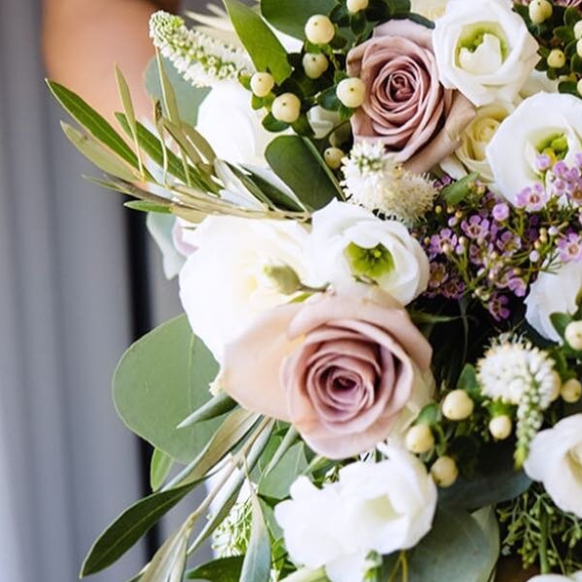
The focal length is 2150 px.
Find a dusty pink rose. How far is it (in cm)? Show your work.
Location: (329, 368)
Endpoints: (221, 375), (430, 363)
Span in pixels = √((430 − 221)² + (375 − 363)²) = 209 px
Actual span ≈ 7.9 cm
Depth = focal length × actual span / span in pixels = 2150 × 7.9 / 209 = 81.3 cm
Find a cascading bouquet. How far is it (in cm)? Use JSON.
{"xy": [475, 370], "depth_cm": 83.7}
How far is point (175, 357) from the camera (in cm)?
95.6
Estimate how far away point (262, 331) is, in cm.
82.6
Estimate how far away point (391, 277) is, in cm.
83.0
